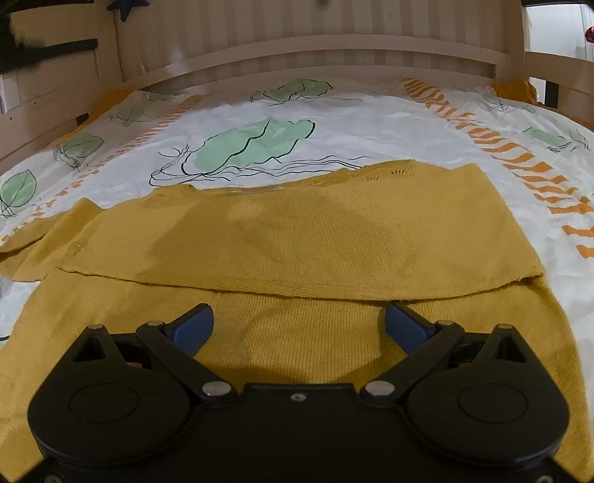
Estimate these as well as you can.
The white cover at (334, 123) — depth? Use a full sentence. The white cover at (334, 123) is at a depth of 45.4 centimetres.
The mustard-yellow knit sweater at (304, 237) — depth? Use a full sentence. The mustard-yellow knit sweater at (304, 237) is at a depth of 18.1 centimetres.
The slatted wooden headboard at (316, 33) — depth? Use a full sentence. The slatted wooden headboard at (316, 33) is at a depth of 88.6 centimetres.
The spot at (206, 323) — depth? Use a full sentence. The spot at (206, 323) is at a depth of 11.7 centimetres.
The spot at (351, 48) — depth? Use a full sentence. The spot at (351, 48) is at a depth of 88.3 centimetres.
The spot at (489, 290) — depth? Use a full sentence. The spot at (489, 290) is at a depth of 12.2 centimetres.
